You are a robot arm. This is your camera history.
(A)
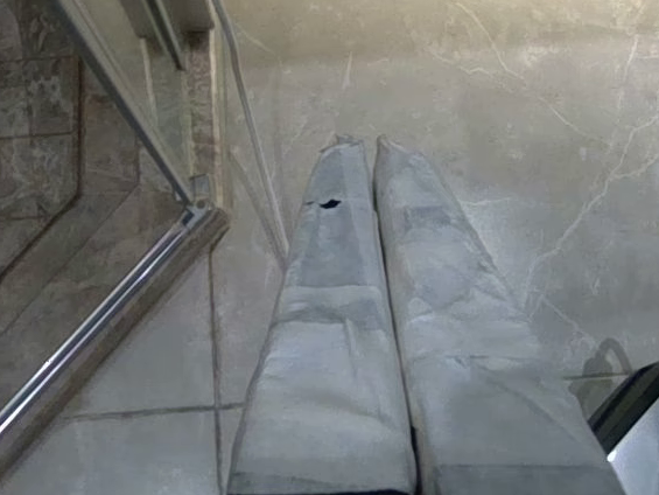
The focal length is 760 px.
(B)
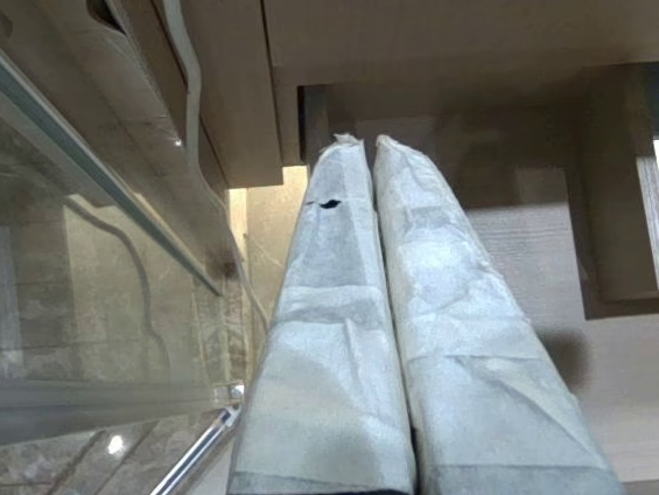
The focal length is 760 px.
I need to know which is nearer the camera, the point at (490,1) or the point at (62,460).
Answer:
the point at (490,1)
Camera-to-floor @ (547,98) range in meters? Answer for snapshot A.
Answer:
about 0.422 meters
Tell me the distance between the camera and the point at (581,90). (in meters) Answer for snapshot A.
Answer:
about 0.422 meters
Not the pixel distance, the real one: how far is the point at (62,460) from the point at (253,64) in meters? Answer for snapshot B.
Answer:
about 0.351 meters
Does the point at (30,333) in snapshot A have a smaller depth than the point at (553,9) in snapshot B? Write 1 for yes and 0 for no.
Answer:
0
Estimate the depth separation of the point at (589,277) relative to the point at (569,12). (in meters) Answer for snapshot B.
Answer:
about 0.156 meters
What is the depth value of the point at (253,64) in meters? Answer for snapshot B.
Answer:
about 0.309 meters
